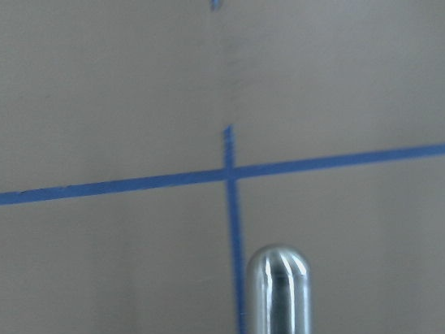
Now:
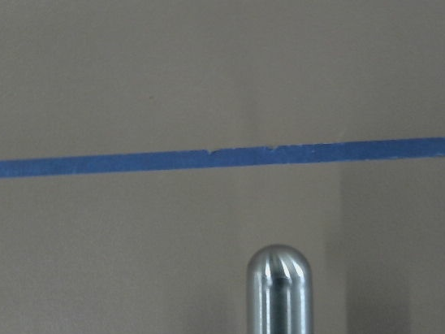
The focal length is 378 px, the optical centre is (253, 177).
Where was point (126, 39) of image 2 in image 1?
out of view
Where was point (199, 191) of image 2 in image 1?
[10, 220]
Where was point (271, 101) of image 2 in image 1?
[61, 158]
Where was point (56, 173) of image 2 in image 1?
out of view
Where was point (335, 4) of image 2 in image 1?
[102, 99]
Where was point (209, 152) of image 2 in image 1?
[18, 193]
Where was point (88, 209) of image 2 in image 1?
out of view
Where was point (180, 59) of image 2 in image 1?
[0, 134]
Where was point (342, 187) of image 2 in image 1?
[110, 210]
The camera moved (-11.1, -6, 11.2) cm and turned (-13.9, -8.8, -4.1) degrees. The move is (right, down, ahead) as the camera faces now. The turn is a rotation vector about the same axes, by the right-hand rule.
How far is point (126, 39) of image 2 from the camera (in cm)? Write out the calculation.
Same point in image 1: out of view, so can't triangulate
Estimated depth ≈ 19.7 cm
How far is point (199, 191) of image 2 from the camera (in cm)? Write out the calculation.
Same point in image 1: (10, 220)
Lens distortion: small
With the camera's turn undone = (10, 220) rotated by (13.9, 8.8, 4.1) degrees = (85, 114)
Shift in x = 85 - 199 = -114 px
Pixels from centre = 85 - 253 = -168 px
Depth = (focal length * move right - pixels from centre * move ahead) / shift = (378 * (-11.1) - (-168) * 11.2) / (-114) = (-4195.8 - (-1881.6)) / (-114) = -2314.2 / (-114) = 20.3 cm
